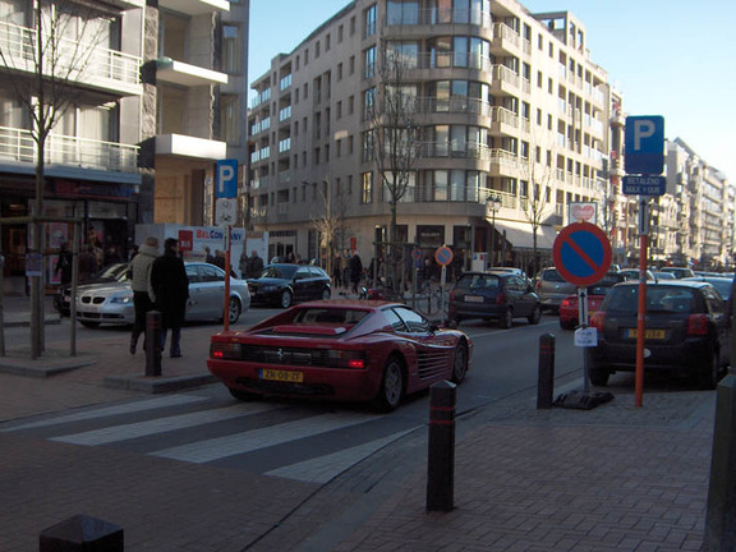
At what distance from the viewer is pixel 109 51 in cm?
2773

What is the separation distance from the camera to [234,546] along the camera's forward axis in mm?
4751

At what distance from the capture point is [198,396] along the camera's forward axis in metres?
9.78

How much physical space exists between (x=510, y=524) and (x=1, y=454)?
4461 mm

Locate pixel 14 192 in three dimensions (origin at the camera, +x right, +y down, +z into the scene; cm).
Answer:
(-1193, -283, 2571)

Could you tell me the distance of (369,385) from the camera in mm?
8453

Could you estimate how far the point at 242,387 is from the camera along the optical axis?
907 centimetres

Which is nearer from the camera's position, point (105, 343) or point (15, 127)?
point (105, 343)

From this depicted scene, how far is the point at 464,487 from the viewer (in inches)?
228

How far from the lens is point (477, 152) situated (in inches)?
2068

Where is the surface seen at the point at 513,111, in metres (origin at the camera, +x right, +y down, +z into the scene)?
(11.12, -12.58, 58.26)

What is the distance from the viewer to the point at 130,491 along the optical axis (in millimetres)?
5671

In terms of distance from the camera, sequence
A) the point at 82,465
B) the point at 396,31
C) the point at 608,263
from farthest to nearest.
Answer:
the point at 396,31 > the point at 608,263 > the point at 82,465

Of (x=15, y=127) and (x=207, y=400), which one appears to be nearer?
(x=207, y=400)

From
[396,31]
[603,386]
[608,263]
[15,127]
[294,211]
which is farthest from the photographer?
[294,211]

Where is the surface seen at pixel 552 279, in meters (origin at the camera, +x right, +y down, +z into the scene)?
(6.42, 0.11, 26.41)

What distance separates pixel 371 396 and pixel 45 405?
3.81 meters

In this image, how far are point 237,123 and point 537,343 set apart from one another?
22.3 meters

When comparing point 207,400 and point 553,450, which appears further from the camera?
point 207,400

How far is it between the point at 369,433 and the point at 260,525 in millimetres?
2980

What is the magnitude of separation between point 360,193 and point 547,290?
32308 mm

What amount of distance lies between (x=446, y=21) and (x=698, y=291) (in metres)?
44.7

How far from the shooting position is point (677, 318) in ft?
35.6
